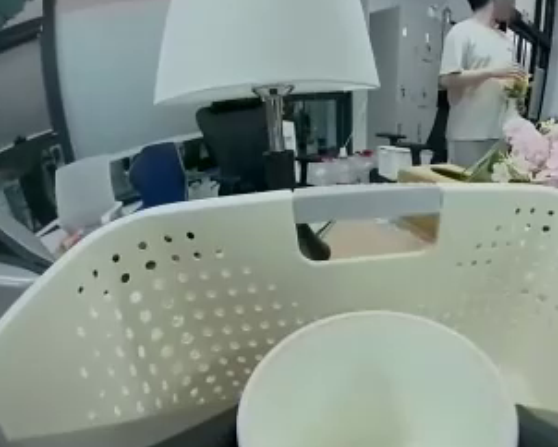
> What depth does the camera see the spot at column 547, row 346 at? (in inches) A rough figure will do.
About 4 inches
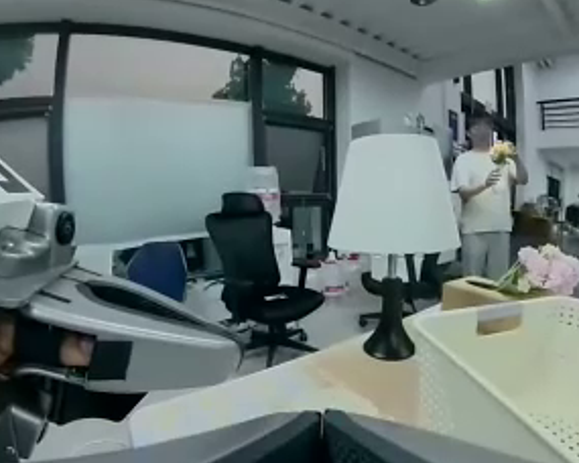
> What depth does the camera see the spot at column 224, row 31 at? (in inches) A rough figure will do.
About 103 inches
